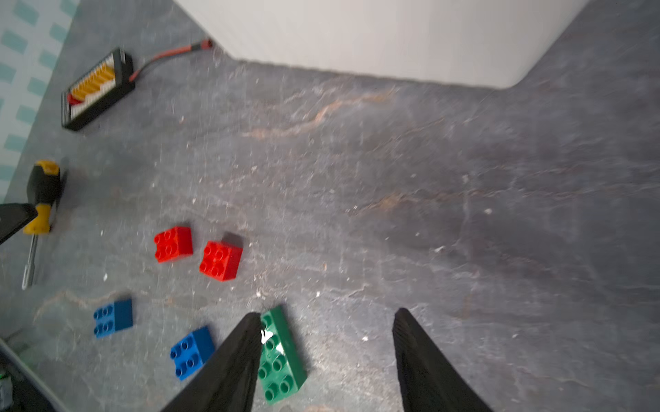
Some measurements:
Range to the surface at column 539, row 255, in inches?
Approximately 6.8 inches.

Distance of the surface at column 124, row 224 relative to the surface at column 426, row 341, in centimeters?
Approximately 39.4 centimeters.

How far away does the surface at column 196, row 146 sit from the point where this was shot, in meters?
Approximately 0.301 meters.

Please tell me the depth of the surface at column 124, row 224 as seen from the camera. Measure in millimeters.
Approximately 318 millimeters.

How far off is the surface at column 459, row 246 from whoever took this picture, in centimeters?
Approximately 18.9 centimeters.

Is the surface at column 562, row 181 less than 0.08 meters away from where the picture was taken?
No.

